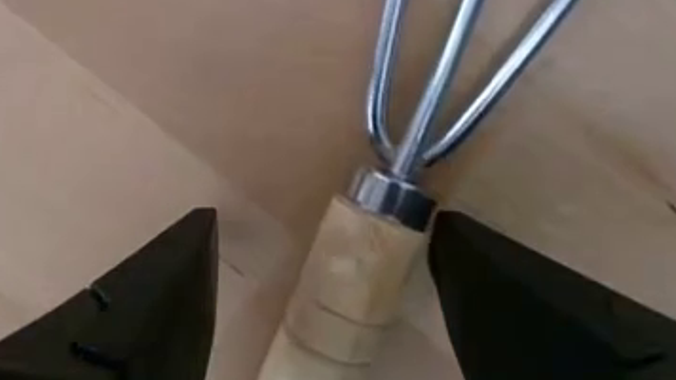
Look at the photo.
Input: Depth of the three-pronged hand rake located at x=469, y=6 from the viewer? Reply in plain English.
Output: Relative to the camera, the three-pronged hand rake located at x=469, y=6 sits at a depth of 9.7 centimeters.
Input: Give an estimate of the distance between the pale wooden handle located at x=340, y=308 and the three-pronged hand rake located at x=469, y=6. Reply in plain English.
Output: The distance of the pale wooden handle located at x=340, y=308 from the three-pronged hand rake located at x=469, y=6 is about 5.2 centimeters.
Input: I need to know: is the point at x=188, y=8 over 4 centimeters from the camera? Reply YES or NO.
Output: YES
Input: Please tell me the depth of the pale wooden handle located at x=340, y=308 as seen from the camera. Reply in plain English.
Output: From the look of it, the pale wooden handle located at x=340, y=308 is 10.0 centimeters from the camera.
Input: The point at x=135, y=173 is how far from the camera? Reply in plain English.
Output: Measured from the camera, the point at x=135, y=173 is 10.6 centimeters away.
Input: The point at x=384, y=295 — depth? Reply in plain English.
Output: Relative to the camera, the point at x=384, y=295 sits at a depth of 10.1 centimeters.
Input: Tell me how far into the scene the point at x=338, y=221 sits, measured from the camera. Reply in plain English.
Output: The point at x=338, y=221 lies at roughly 10.0 centimeters from the camera.
